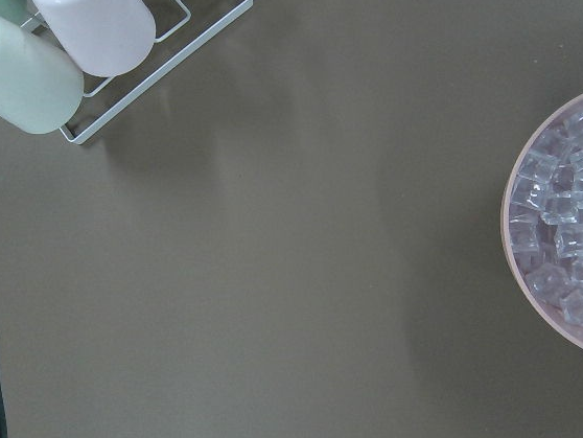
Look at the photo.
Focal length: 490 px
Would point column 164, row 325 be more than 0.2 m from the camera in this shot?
yes
